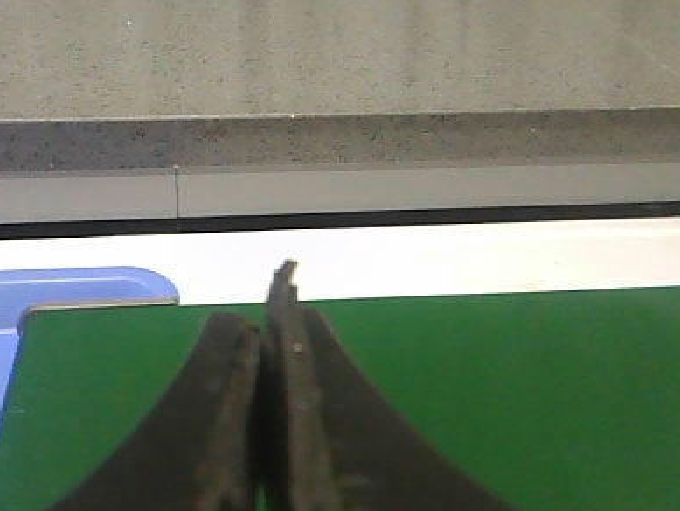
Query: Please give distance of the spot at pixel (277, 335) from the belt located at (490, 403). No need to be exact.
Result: 30 centimetres
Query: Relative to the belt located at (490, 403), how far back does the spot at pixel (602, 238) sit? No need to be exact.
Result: 25 centimetres
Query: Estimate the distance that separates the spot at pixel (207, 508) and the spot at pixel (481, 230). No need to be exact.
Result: 59 centimetres
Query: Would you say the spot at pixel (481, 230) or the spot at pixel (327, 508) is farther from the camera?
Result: The spot at pixel (481, 230)
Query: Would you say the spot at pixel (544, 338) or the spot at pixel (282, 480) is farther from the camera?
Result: The spot at pixel (544, 338)
